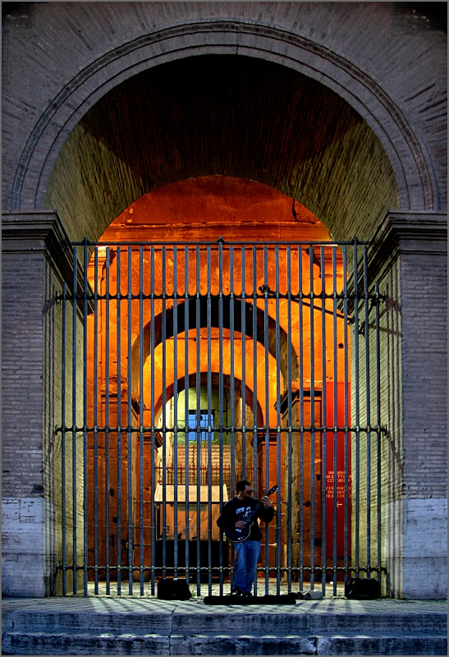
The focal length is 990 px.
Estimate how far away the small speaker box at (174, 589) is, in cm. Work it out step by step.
Opposite edges: (156, 593), (191, 594)
Real size ≈ 39.5 cm
Size in the image = sqrt((191 - 156)^2 + (594 - 593)^2) = 35 px
Depth = focal length * real size / size in the image = 990 * 39.5 / 35 = 1117.3 cm
